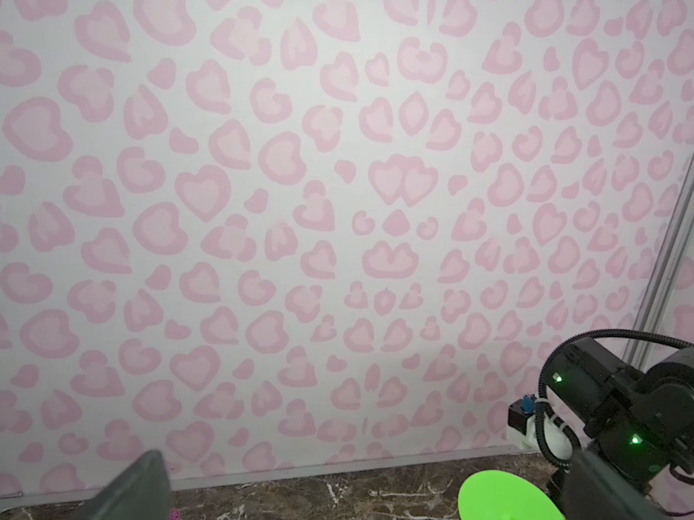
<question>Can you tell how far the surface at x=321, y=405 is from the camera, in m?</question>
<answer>approx. 0.747 metres</answer>
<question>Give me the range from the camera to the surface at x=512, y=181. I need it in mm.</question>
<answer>approx. 705 millimetres</answer>
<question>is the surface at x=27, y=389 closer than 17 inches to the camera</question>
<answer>no</answer>
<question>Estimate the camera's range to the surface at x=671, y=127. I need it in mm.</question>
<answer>approx. 734 millimetres</answer>
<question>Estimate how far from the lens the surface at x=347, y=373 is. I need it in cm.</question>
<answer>approx. 74.1 centimetres</answer>
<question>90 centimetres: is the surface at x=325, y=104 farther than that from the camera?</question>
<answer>no</answer>
